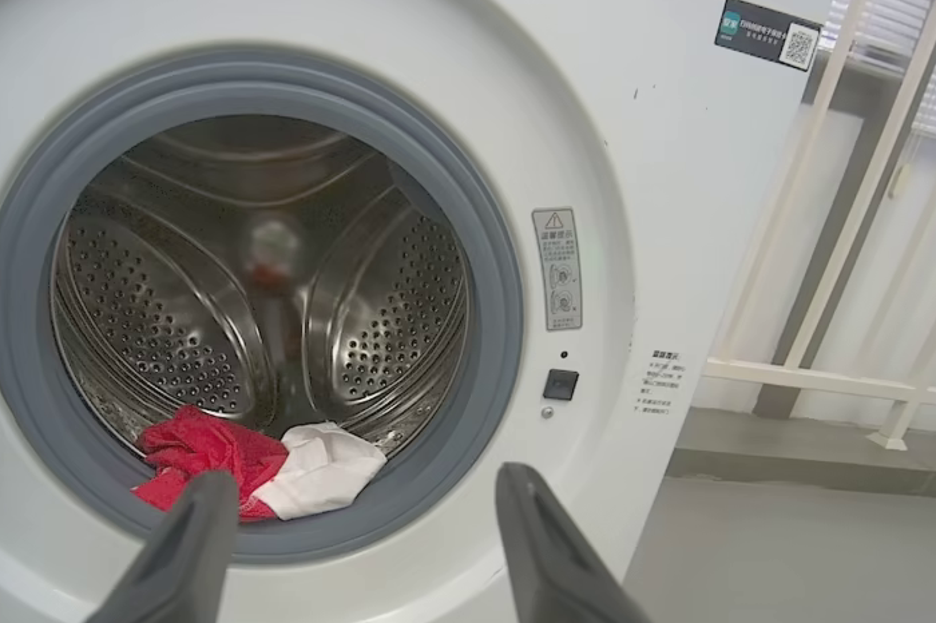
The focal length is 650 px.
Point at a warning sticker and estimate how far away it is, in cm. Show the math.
Position in the image: (662, 377)
Edges: (651, 413), (670, 350)
Size in pixels = √((670 − 651)² + (413 − 350)²) = 66 px
True size ≈ 4.4 cm
Depth = focal length × true size / size in pixels = 650 × 4.4 / 66 = 43.3 cm
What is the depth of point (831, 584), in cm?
106.3
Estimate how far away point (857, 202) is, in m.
1.354
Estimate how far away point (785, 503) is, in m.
1.309
